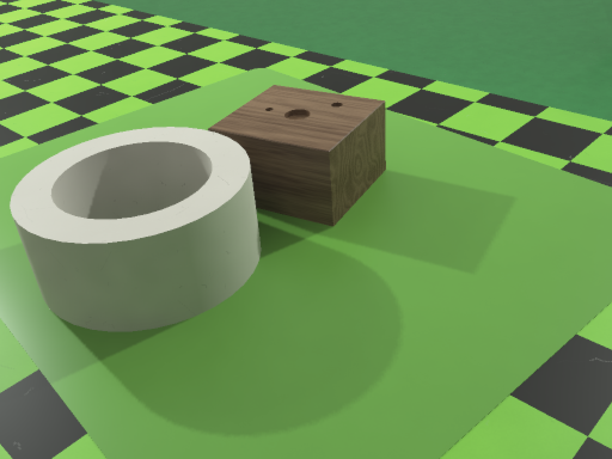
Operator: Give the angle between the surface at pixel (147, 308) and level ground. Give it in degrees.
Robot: 90°
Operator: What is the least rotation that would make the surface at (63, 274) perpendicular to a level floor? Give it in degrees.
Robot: 0°
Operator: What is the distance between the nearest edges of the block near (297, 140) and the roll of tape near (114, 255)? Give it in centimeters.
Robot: 0.7cm
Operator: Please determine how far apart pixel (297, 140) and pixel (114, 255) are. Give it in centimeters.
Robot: 11.7cm
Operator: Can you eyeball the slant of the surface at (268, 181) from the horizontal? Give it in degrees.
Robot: 90°
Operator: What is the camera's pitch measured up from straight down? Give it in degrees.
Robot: 57°
